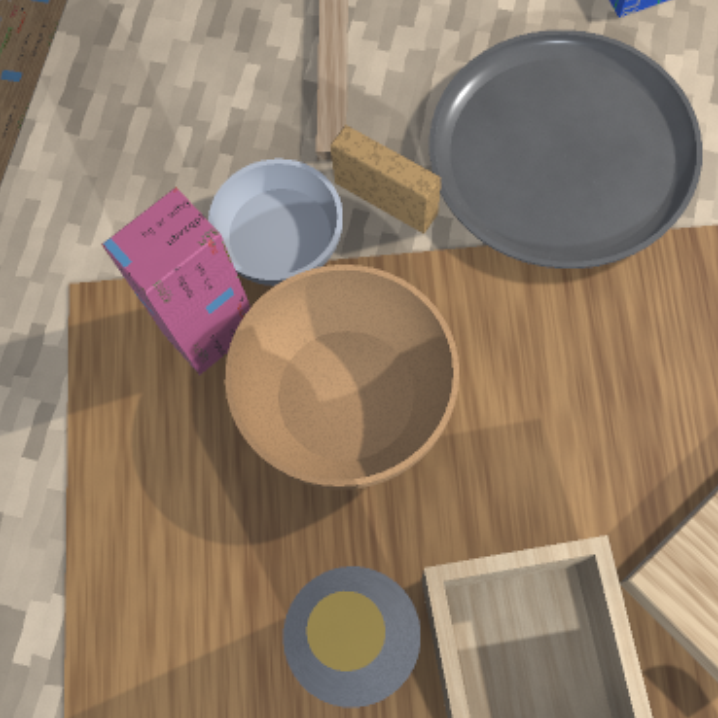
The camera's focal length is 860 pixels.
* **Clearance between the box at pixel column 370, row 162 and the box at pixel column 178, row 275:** 3.8 in
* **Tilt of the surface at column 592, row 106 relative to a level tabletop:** 0 degrees
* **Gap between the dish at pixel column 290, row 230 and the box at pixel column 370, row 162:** 0.4 in
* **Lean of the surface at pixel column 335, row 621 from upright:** 90 degrees
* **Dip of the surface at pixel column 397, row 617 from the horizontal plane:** 59 degrees
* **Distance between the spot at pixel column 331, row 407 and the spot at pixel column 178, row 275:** 5.0 in
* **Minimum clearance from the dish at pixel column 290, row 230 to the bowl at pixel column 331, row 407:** 0.4 in
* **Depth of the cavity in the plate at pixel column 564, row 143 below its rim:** 0.4 in
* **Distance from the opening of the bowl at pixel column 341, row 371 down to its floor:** 1.5 in
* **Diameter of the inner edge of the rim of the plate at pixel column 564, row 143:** 6.2 in
